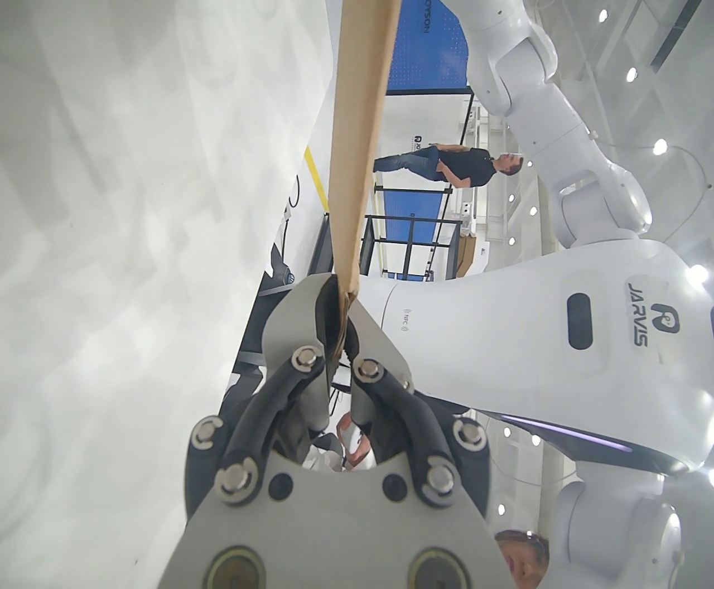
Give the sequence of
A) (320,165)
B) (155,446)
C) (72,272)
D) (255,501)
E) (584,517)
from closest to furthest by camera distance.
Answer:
1. (255,501)
2. (72,272)
3. (155,446)
4. (584,517)
5. (320,165)

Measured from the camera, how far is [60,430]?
146mm

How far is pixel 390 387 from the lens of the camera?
3.19 inches

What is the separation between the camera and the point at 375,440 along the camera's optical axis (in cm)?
8.7

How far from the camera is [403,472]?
0.203 feet

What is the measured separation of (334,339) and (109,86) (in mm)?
206

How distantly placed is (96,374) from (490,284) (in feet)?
1.520

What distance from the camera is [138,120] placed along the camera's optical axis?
0.561ft

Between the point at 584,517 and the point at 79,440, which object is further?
the point at 584,517

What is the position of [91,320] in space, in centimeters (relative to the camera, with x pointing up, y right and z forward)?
(-1.4, -15.9, 16.1)

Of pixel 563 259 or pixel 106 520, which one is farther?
pixel 563 259

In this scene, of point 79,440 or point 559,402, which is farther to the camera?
point 559,402

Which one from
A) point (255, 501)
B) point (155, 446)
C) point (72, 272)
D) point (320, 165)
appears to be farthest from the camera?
point (320, 165)

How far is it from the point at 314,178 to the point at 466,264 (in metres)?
1.276

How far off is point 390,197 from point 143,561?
12.904 feet

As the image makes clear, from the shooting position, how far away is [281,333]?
0.329 feet

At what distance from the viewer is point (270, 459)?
6.5 centimetres

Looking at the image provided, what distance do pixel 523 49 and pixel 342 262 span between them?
44.4 cm

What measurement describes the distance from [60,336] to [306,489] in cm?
17.8

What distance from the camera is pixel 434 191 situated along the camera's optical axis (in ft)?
11.391

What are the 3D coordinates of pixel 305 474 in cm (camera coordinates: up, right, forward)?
(-4.0, -0.8, 6.1)

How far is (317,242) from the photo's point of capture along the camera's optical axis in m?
2.219

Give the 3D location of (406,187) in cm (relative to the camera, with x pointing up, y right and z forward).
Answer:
(153.7, 90.4, 364.1)
